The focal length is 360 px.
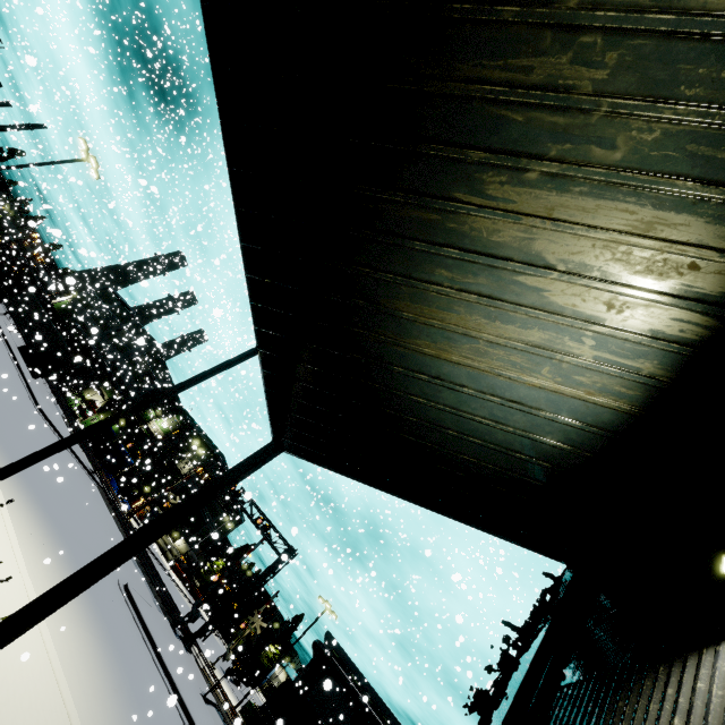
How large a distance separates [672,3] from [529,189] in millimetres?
1357

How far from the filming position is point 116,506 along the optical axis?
112ft

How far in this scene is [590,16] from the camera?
104 inches

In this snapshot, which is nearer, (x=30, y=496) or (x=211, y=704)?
(x=30, y=496)

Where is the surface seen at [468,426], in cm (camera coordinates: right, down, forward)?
(162, 98, 555)

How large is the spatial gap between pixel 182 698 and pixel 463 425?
61.1 ft

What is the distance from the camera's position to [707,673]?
239 centimetres

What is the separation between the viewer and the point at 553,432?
16.4 ft

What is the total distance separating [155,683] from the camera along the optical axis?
1402 cm

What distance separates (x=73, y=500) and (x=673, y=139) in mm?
26348

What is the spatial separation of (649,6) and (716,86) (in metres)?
0.75

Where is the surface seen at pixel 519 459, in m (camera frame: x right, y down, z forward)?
(2.41, 1.49, 5.57)

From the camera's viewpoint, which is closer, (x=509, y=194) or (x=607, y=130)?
(x=607, y=130)

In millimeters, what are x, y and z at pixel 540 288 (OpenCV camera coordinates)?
(1927, -802, 3916)

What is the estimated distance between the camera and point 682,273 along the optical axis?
11.0 feet

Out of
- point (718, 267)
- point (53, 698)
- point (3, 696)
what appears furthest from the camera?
point (53, 698)

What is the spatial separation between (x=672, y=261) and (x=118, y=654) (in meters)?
17.5

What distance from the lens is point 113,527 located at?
2773 cm

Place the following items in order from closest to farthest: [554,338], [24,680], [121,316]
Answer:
1. [554,338]
2. [24,680]
3. [121,316]

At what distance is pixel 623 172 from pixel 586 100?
674 millimetres

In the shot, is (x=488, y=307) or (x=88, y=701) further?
(x=88, y=701)

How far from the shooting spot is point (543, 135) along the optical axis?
10.3 feet

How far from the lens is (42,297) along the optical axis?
6106cm
